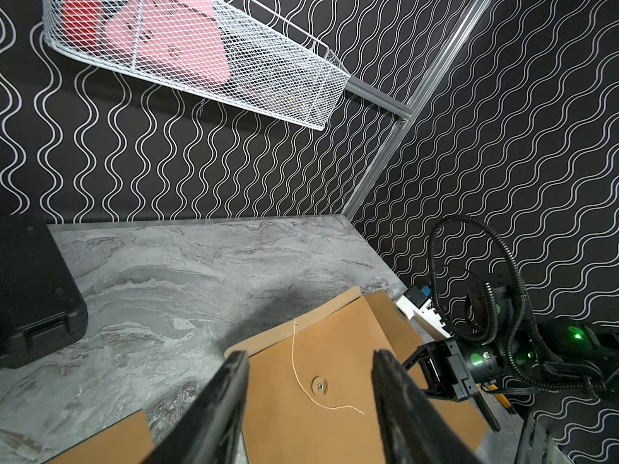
The distance of pixel x=16, y=216 from the clasp disc @ x=320, y=386 is about 48.1 centimetres.
Looking at pixel x=444, y=147 and the clasp disc @ x=320, y=386, the camera sits closer to the clasp disc @ x=320, y=386.
Pixel x=441, y=284 and pixel x=16, y=216 differ in depth, and the closer of them is pixel x=16, y=216.
